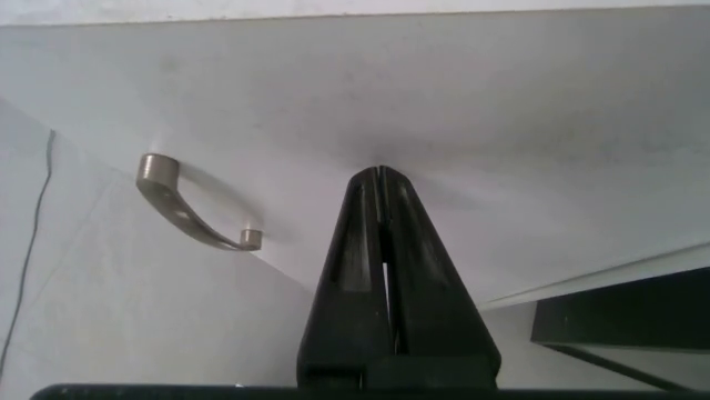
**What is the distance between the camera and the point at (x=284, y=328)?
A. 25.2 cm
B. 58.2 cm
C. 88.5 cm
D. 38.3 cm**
C.

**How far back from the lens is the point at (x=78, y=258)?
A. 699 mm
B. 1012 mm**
B.

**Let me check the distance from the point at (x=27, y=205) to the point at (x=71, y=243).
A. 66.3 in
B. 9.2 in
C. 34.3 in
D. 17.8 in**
B.

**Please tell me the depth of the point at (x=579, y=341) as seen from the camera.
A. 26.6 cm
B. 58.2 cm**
B.

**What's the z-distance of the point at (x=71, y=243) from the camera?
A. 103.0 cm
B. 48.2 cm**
A.

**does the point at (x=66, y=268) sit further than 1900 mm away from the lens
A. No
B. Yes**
A.

